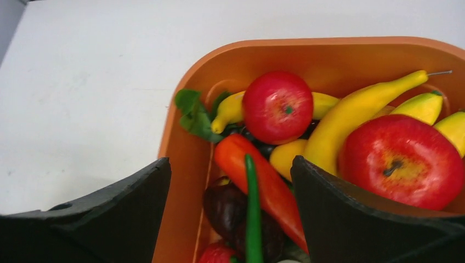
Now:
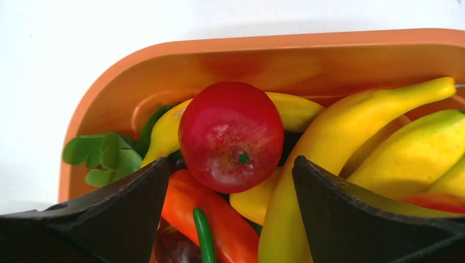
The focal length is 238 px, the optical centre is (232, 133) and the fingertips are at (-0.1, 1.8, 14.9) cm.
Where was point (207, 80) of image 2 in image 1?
[261, 73]
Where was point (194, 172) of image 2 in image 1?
[252, 123]
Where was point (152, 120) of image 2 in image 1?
[219, 100]
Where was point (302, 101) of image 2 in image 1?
[325, 95]
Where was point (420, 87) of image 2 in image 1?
[406, 77]
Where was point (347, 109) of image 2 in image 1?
[358, 95]
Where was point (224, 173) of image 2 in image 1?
[273, 121]
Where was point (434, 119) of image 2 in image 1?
[414, 98]
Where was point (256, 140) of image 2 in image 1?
[296, 100]
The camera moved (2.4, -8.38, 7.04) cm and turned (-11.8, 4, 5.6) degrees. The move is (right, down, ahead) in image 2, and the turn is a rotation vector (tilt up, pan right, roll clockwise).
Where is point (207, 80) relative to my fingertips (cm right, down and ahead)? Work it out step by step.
In image 1: (261, 73)
Lens distortion: small
Without the rotation = (261, 73) rotated by (11.8, -4, -5.6) degrees = (237, 16)
Disparity in y = 16 - 80 = -64 px
Pixels from centre = 16 - 133 = -117 px
Depth = (focal length * move down - pixels from centre * move ahead) / disparity = (238 * (-8.38) - (-117) * 7.04) / (-64) = (-1994.44 - (-823.68)) / (-64) = -1170.76 / (-64) = 18.3 cm
Right of the camera = (x - centre x) * depth / focal length = (207 - 232) * 18.3 / 238 = -1.9 cm
Down from the camera = (y - centre y) * depth / focal length = (80 - 133) * 18.3 / 238 = -4.1 cm
Offset = (right, down, depth) - fingertips = (-1.9, -4.1, 18.3) - (-0.1, 1.8, 14.9) = (-1.8, -5.9, 3.4) cm
Between the fingers? no
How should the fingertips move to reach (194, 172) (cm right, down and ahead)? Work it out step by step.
In image 1: (252, 123)
Lens distortion: small
Without the rotation = (252, 123) rotated by (11.8, -4, -5.6) degrees = (232, 72)
Disparity in y = 72 - 172 = -100 px
Pixels from centre = 72 - 133 = -61 px
Depth = (focal length * move down - pixels from centre * move ahead) / disparity = (238 * (-8.38) - (-61) * 7.04) / (-100) = (-1994.44 - (-429.44)) / (-100) = -1565 / (-100) = 15.7 cm
Right of the camera = (x - centre x) * depth / focal length = (194 - 232) * 15.7 / 238 = -2.5 cm
Down from the camera = (y - centre y) * depth / focal length = (172 - 133) * 15.7 / 238 = 2.6 cm
Offset = (right, down, depth) - fingertips = (-2.5, 2.6, 15.7) - (-0.1, 1.8, 14.9) = (-2.4, 0.8, 0.8) cm
Between the fingers? maybe
